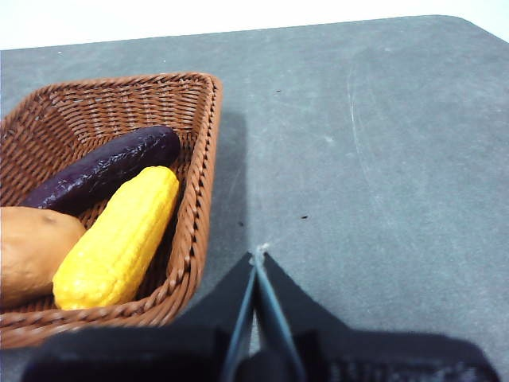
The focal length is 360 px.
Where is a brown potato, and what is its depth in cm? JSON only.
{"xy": [28, 253], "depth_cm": 20.2}
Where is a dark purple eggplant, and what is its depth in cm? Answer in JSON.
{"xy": [104, 169], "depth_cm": 28.8}
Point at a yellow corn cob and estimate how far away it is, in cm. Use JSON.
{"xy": [120, 237], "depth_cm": 21.7}
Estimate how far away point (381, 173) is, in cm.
33.6
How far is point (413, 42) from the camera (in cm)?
58.0
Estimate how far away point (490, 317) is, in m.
0.223
